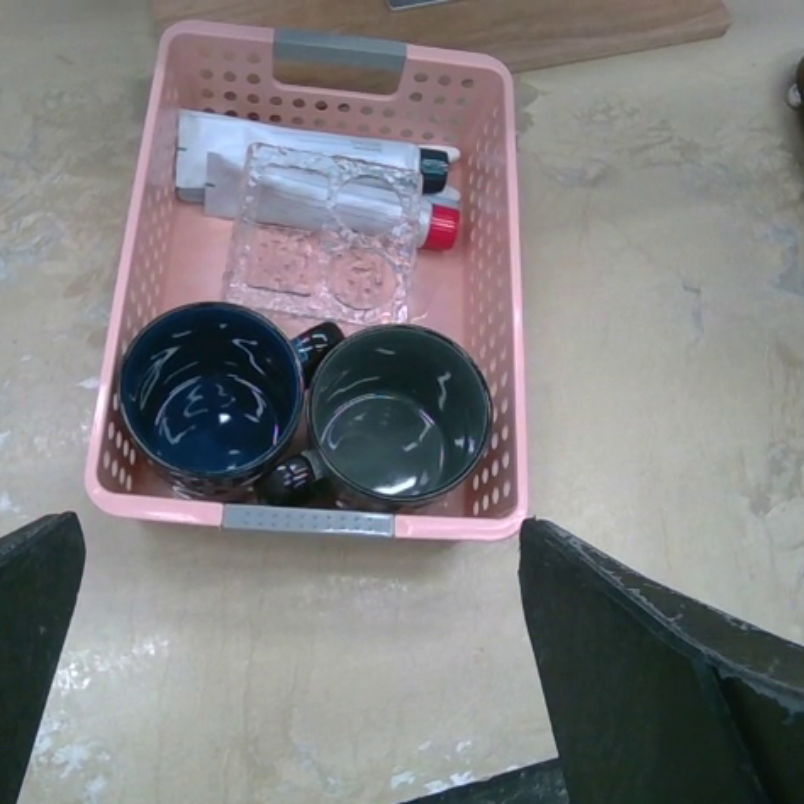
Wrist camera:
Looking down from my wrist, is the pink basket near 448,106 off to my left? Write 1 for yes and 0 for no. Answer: 0
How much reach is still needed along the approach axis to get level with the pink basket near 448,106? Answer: About 14.8 in
